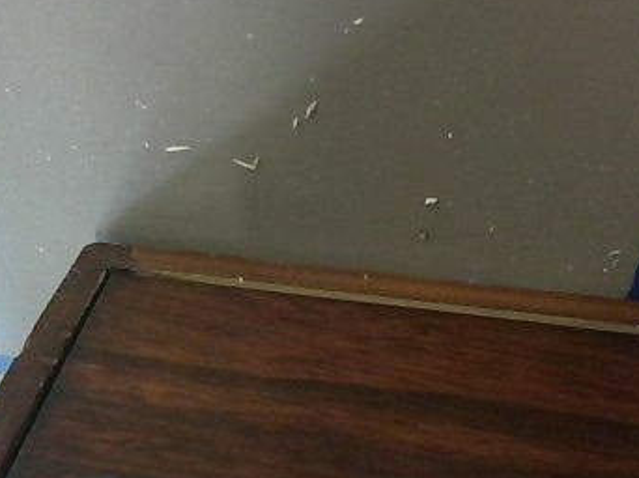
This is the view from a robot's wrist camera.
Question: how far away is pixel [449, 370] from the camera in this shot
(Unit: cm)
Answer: The camera is 25.0 cm from pixel [449, 370].

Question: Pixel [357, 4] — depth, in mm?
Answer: Depth: 232 mm.

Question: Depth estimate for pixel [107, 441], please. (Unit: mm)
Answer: Close to 226 mm.

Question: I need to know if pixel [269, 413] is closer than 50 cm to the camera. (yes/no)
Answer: yes

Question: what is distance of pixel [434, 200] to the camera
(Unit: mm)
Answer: About 266 mm.

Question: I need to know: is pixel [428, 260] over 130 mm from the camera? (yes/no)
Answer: yes

